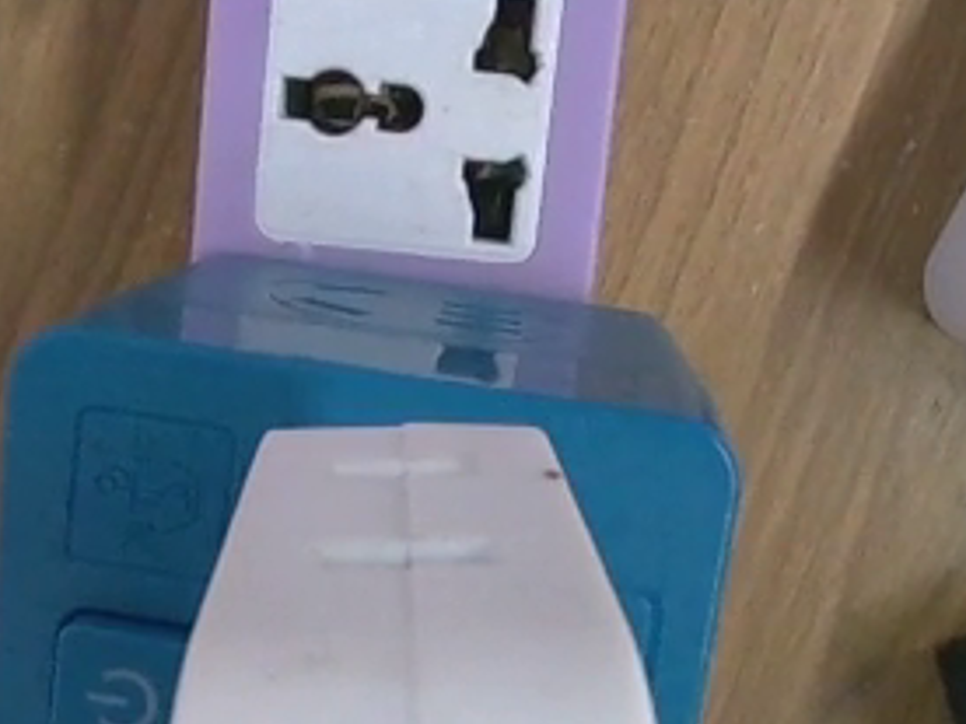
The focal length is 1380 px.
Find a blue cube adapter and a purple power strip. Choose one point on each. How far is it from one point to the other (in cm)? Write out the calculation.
Blue cube adapter: at (113, 561), depth: about 11.0 cm
Purple power strip: at (411, 71), depth: about 16.1 cm
Gap across the image: about 5.5 cm
Depth gap = 16.1 - 11.0 = 5.1 cm
Total distance = sqrt(gap across the image^2 + depth gap^2) = sqrt(5.5^2 + 5.1^2) = 7.5 cm
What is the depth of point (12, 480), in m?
0.11
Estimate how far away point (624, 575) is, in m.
0.10
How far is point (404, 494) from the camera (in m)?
0.08
